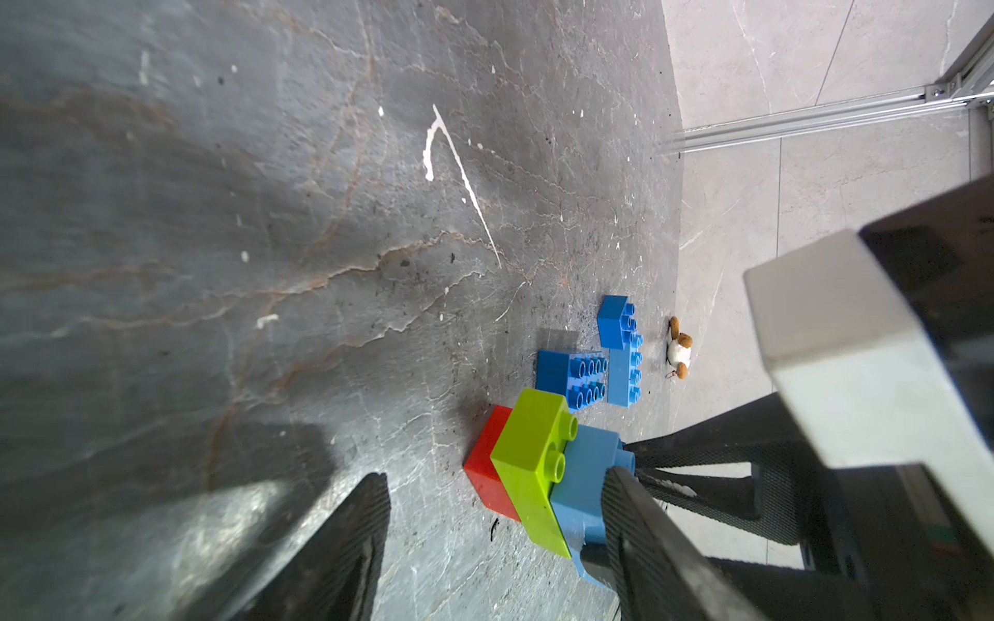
lateral correction for the light-blue brick at (583, 485): Right 3.2 centimeters.
the lime-green brick at (529, 461) offset from the fingertips along pointing direction: 2.3 centimeters.
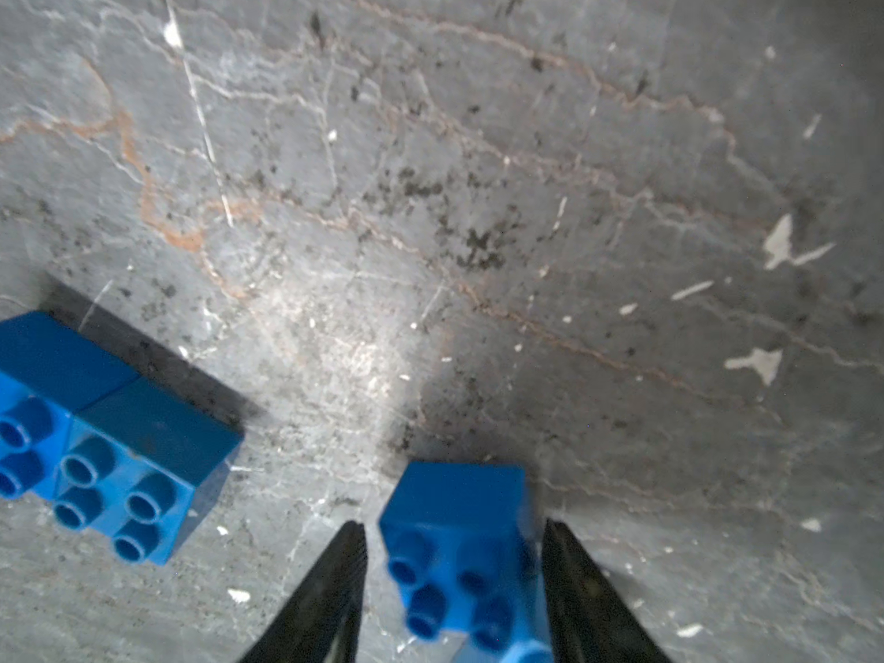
lateral correction for the small blue square brick at (459, 510): Left 0.1 centimeters.
